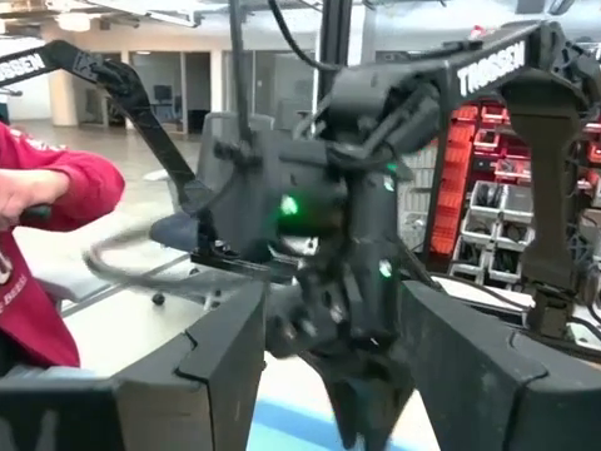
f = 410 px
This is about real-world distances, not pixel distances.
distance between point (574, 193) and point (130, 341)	1923 mm
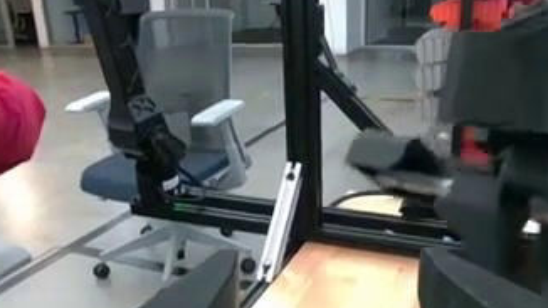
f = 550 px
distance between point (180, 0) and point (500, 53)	5615 mm
